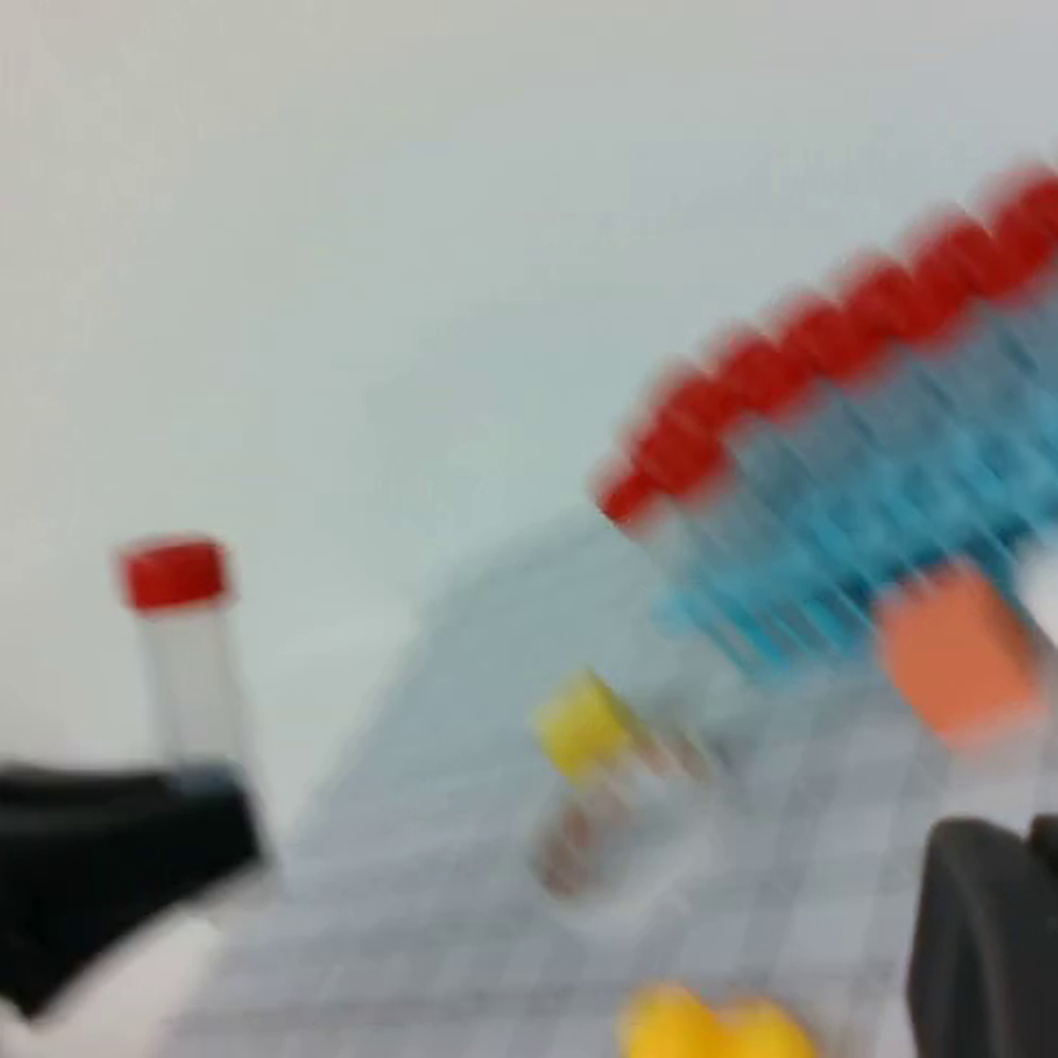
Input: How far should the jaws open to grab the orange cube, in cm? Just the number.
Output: 5
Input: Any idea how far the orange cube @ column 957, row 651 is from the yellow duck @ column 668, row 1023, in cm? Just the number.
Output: 15
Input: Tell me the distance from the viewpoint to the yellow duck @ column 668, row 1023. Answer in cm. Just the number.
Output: 38
